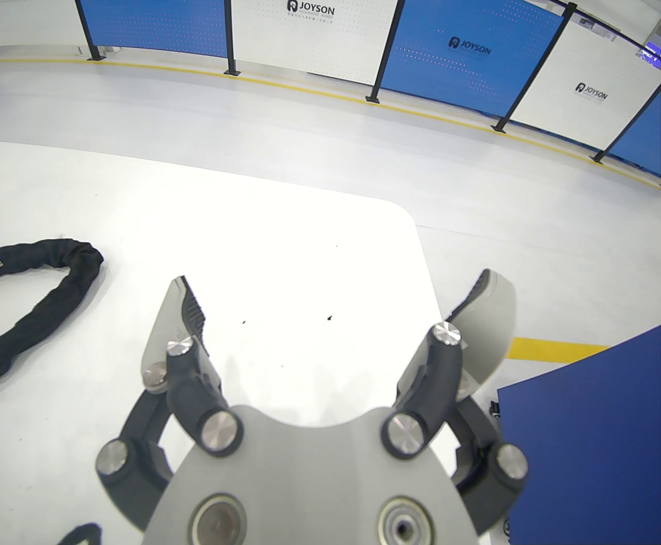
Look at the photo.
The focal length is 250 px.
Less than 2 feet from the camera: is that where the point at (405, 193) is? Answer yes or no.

No.

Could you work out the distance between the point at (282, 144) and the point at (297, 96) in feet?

I get 2.9 feet.

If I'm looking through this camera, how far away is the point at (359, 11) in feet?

Around 6.2 feet.

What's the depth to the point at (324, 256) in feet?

About 1.1 feet.

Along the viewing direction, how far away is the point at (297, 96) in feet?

About 7.2 feet from the camera.

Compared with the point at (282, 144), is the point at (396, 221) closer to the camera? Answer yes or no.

Yes.

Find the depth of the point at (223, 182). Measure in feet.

Somewhere near 1.3 feet.

